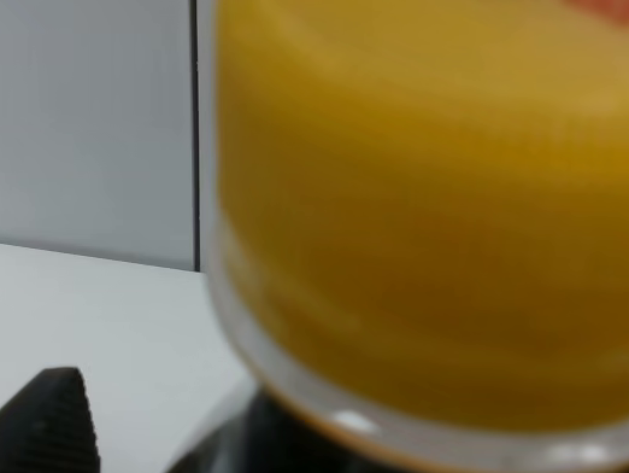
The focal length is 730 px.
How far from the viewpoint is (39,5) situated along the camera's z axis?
33.5 cm

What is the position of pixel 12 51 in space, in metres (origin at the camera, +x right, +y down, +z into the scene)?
(-0.143, -0.087, 0.350)

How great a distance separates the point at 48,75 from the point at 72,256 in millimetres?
110

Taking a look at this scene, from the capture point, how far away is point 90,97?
1.190 ft

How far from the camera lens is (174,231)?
413mm

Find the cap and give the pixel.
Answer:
(451,186)

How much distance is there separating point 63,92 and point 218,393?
6.52 inches

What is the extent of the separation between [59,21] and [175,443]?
0.651ft

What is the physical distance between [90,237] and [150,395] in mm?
116

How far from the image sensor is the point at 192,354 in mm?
373

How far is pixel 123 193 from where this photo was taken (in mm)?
399

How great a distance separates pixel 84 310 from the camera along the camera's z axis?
38.7 cm

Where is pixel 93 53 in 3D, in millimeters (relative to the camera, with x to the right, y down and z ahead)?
(-104, -86, 348)

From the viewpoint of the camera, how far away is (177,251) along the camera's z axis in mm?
421

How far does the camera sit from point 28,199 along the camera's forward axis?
0.408 m
